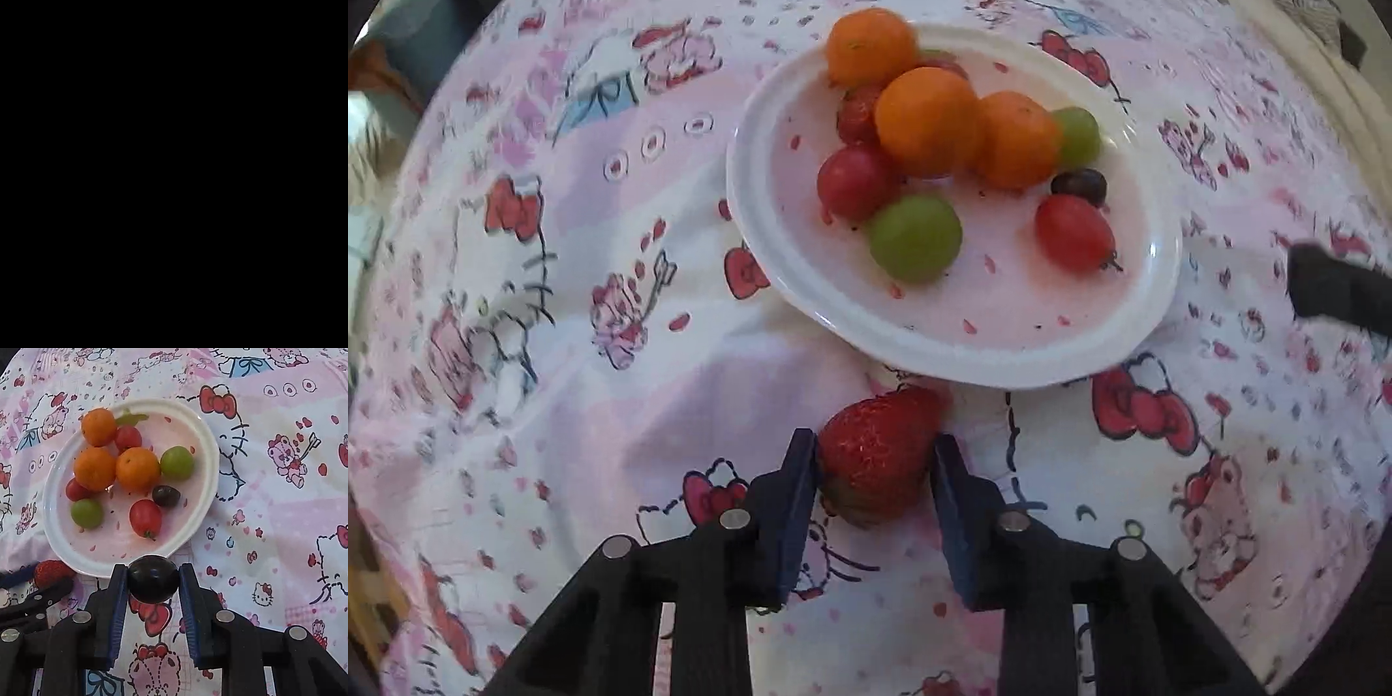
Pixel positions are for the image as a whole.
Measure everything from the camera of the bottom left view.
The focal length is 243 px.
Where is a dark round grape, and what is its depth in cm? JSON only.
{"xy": [153, 578], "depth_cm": 11.2}
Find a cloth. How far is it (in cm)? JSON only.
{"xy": [339, 468], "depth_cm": 15.8}
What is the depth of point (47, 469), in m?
0.297
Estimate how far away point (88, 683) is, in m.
0.166
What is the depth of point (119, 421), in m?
0.275
